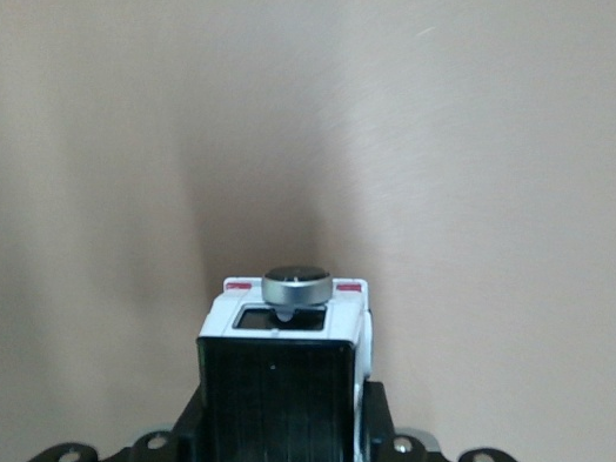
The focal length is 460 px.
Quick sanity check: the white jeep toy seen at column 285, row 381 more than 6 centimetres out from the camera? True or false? true
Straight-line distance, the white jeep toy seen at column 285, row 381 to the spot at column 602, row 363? 18.6 centimetres
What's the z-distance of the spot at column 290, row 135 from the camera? 20.9 centimetres
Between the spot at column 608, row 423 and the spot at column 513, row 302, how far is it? 8.6 centimetres
